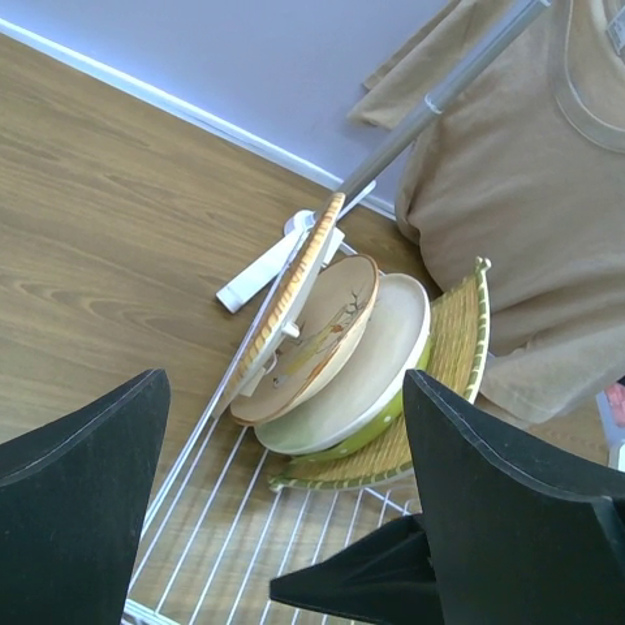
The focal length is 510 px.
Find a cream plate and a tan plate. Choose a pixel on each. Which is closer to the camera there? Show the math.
Cream plate: at (363, 387), depth ~ 41.6 cm
Tan plate: at (332, 319), depth ~ 48.4 cm
Compare the depths: 41.6 < 48.4
Answer: cream plate
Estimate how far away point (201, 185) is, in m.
0.650
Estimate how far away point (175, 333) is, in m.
0.540
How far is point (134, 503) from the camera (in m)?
0.122
